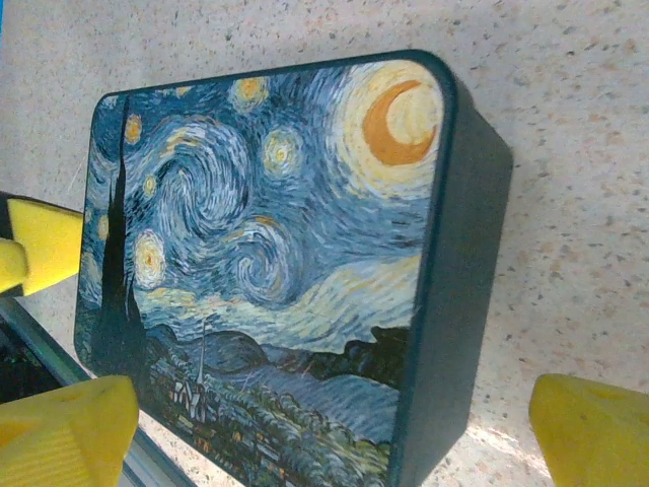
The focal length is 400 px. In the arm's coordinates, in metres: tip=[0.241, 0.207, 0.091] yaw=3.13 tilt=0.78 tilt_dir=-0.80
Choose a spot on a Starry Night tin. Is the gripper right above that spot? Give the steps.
Starry Night tin: pixel (289, 249)
Going straight down, the gripper lands at: (353, 385)
Error right in the image ≈ -0.018 m
Error up in the image ≈ 0.035 m
Image right, in the arm's axes = (cos(yaw), sin(yaw)) = (cos(3.13), sin(3.13)) = (-1.000, 0.012)
Image up, in the arm's axes = (-sin(yaw), cos(yaw)) = (-0.012, -1.000)
Move = error right × image right + error up × image up = -0.018 × (-1.000, 0.012) + 0.035 × (-0.012, -1.000) = (0.018, -0.035) m
Goal = tip + move = (0.241, 0.207) + (0.018, -0.035) = (0.259, 0.172) m
Length of the move = √(0.018² + (-0.035)²) = 0.039 m
Lined up (within 0.02 m)? 0.039 ≥ 0.02, so no
